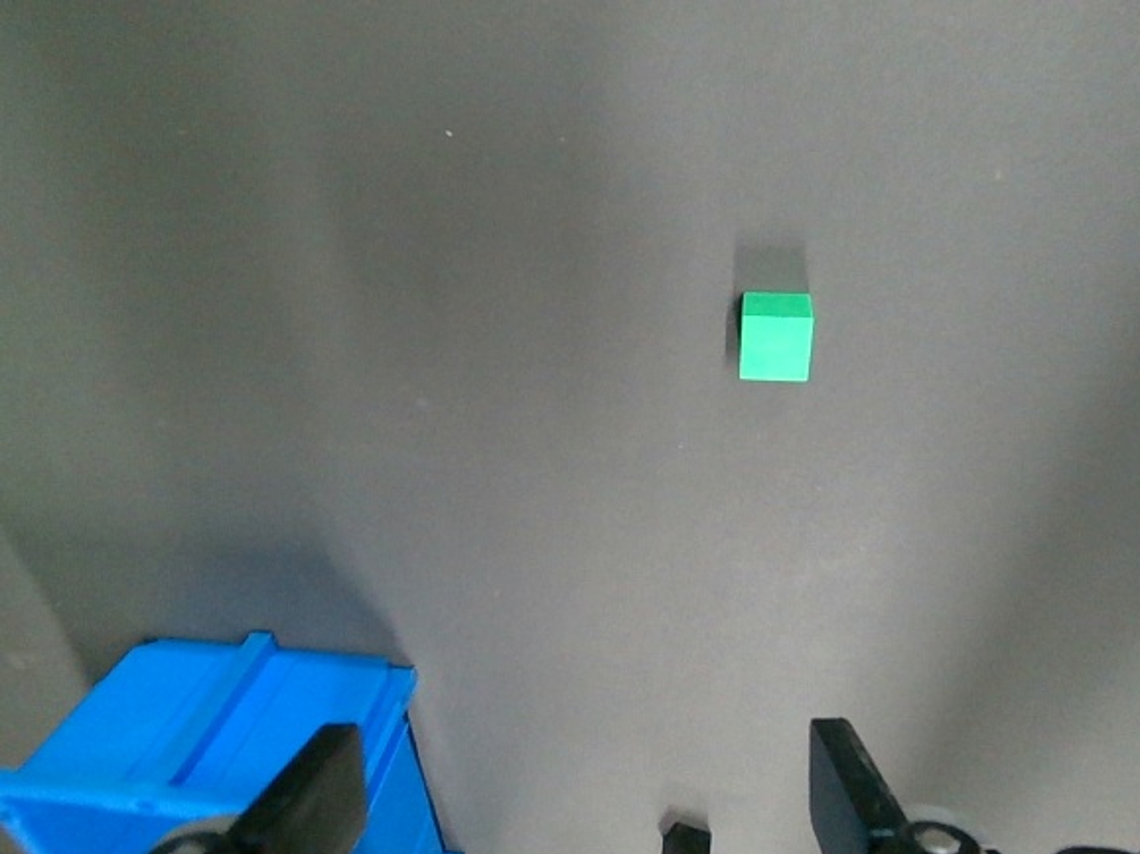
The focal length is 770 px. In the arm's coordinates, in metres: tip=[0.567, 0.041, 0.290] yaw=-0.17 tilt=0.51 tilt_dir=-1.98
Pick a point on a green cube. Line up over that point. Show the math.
Green cube: pixel (778, 320)
Where the gripper would land: (684, 293)
Offset right in the image ~ 0.050 m
Offset up in the image ~ -0.001 m
Image right, in the arm's axes = (cos(yaw), sin(yaw)) = (cos(-0.17), sin(-0.17)) = (0.986, -0.169)
Image up, in the arm's axes = (-sin(yaw), cos(yaw)) = (0.169, 0.986)
Move = offset right * image right + offset up * image up = 0.050 * (0.986, -0.169) + (-0.001) * (0.169, 0.986) = (0.049, -0.009) m
Target = tip + move = (0.567, 0.041) + (0.049, -0.009) = (0.616, 0.032) m
Length of the move = sqrt(0.049**2 + (-0.009)**2) = 0.050 m
Lined up before the move (within 0.02 m)? 0.050 >= 0.02, so no
